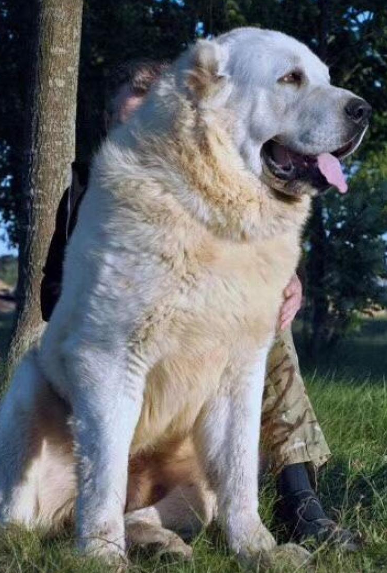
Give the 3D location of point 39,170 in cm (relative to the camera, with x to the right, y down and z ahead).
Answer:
(-80, -60, 484)

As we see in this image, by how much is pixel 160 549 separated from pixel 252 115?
53.3 inches

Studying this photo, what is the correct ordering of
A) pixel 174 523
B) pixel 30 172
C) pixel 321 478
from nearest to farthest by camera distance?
pixel 174 523 < pixel 321 478 < pixel 30 172

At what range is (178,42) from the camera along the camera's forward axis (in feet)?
33.2

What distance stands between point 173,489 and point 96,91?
25.7ft

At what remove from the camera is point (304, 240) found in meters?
10.4

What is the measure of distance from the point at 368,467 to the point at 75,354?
5.12 feet

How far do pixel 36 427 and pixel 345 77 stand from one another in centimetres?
836

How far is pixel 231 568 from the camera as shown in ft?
9.11

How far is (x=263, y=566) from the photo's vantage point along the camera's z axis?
269 cm

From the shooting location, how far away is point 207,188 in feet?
9.24

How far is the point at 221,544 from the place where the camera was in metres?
2.94

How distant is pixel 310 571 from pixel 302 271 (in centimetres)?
372

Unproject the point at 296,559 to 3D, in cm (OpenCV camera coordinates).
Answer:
(30, 79, 271)

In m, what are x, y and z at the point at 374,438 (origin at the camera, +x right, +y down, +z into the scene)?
(0.84, 0.71, 4.36)

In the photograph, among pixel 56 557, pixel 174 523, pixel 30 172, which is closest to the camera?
pixel 56 557

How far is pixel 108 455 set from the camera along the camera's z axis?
8.76 ft

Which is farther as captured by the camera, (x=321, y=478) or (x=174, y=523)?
(x=321, y=478)

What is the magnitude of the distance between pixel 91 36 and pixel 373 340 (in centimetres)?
666

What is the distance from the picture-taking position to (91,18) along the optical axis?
10.1 m

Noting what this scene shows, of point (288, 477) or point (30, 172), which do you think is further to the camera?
point (30, 172)

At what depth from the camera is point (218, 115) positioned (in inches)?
114

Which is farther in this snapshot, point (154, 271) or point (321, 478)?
point (321, 478)
